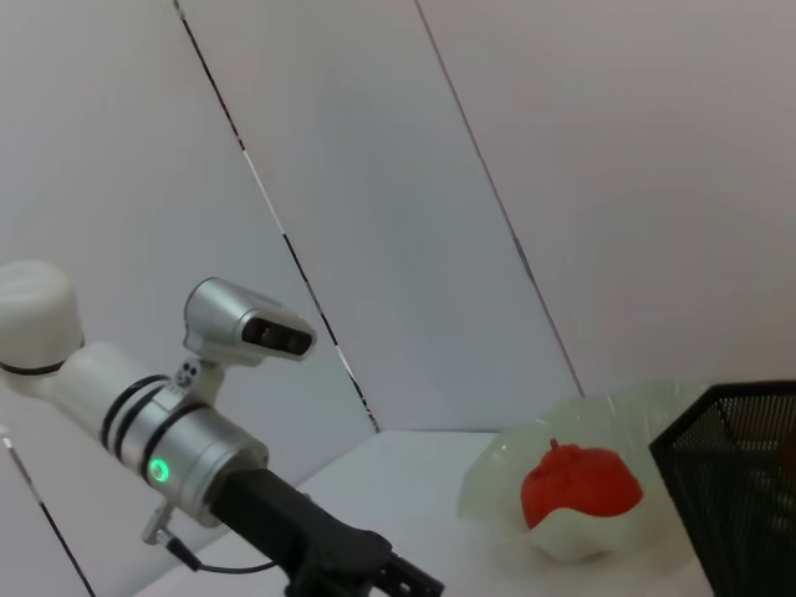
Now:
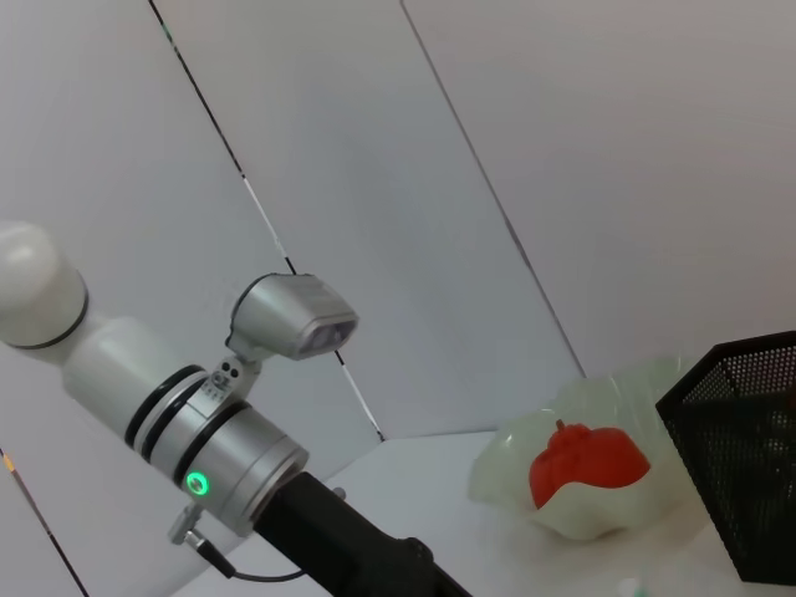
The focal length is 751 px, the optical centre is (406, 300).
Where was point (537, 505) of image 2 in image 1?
[528, 525]
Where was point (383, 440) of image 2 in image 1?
[378, 432]
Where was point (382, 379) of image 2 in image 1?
[380, 373]
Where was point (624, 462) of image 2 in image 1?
[616, 489]
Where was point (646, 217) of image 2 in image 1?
[651, 239]
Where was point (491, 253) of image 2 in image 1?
[494, 260]
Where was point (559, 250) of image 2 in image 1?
[562, 264]
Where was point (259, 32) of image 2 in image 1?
[270, 22]
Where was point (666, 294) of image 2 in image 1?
[666, 316]
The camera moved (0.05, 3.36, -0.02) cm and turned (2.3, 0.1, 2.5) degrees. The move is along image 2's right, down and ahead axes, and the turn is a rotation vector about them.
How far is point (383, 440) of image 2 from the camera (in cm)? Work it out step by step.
In image 1: (378, 432)
Lens distortion: small
With the camera's turn undone = (378, 432) rotated by (-2.3, -0.1, -2.5) degrees = (383, 464)
Parallax in y = 464 − 440 = 24 px
Pixels from centre = 464 − 300 = 164 px
Depth = (focal length × move down − pixels from centre × move ahead) / parallax = (751 × 3.36 − 164 × (-0.02)) / 24 = (2523.36 − (-3.28)) / 24 = 2526.64 / 24 = 105.3 cm
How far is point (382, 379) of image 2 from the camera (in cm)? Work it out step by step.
In image 1: (380, 373)
Lens distortion: small
With the camera's turn undone = (380, 373) rotated by (-2.3, -0.1, -2.5) degrees = (382, 405)
Parallax in y = 405 − 379 = 26 px
Pixels from centre = 405 − 300 = 105 px
Depth = (focal length × move down − pixels from centre × move ahead) / parallax = (751 × 3.36 − 105 × (-0.02)) / 26 = (2523.36 − (-2.1)) / 26 = 2525.46 / 26 = 97.1 cm
